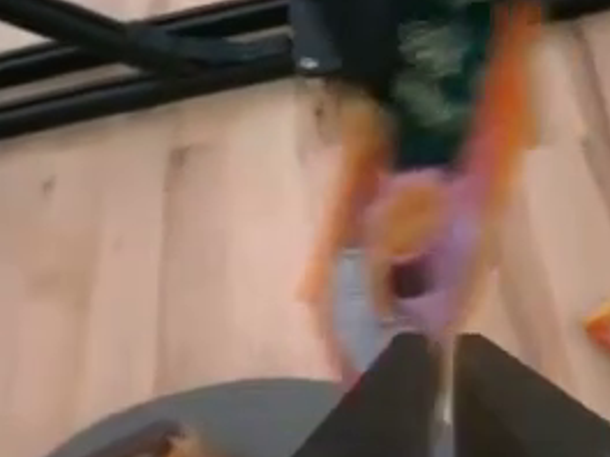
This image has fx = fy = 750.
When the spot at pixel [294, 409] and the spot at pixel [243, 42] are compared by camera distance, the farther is the spot at pixel [243, 42].
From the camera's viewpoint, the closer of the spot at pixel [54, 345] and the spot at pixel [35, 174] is the spot at pixel [54, 345].
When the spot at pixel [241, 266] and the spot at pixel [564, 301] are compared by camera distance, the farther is the spot at pixel [241, 266].
